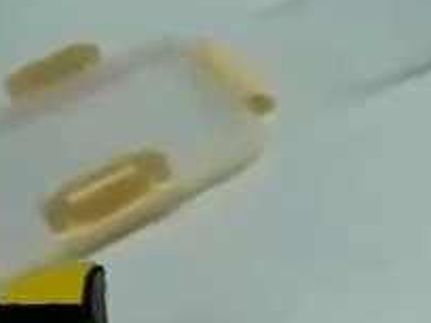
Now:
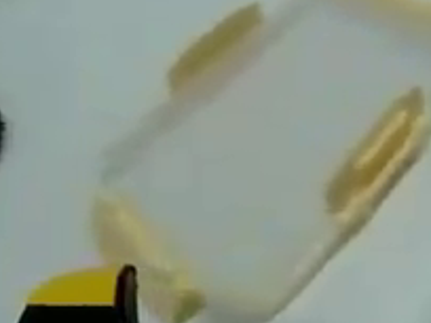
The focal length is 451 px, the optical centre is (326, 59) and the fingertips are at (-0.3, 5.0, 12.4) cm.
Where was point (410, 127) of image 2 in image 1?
[149, 185]
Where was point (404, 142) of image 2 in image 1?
[140, 196]
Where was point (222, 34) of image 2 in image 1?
[56, 64]
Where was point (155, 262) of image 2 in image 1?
out of view
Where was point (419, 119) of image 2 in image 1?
[168, 181]
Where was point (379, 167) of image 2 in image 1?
[105, 209]
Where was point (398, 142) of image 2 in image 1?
[128, 194]
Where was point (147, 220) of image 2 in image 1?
out of view
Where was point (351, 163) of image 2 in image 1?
[63, 196]
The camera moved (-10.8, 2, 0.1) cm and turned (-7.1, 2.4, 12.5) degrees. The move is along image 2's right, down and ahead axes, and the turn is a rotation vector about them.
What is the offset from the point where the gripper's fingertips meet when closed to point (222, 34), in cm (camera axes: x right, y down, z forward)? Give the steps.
Same point in image 1: (56, 64)
Lens distortion: too large to triangulate
Depth ≈ 21.0 cm
Right of the camera = (x - centre x) · depth / focal length = (222 - 326) · 21.0 / 451 = -4.8 cm
Down from the camera = (y - centre y) · depth / focal length = (34 - 59) · 21.0 / 451 = -1.2 cm
From the fingertips = (right, down, depth) - fingertips = (-4.8, -1.2, 21.0) - (-0.3, 5.0, 12.4) = (-4.5, -6.2, 8.6) cm
Between the fingers? no
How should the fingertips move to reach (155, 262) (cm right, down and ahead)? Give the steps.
Same point in image 1: out of view, so can't triangulate
Depth ≈ 15.6 cm
Right of the camera ≈ -6.8 cm
Down from the camera ≈ 8.0 cm
From the fingertips = (right, down, depth) - fingertips = (-6.8, 8.0, 15.6) - (-0.3, 5.0, 12.4) = (-6.5, 3.0, 3.2) cm
Between the fingers? no
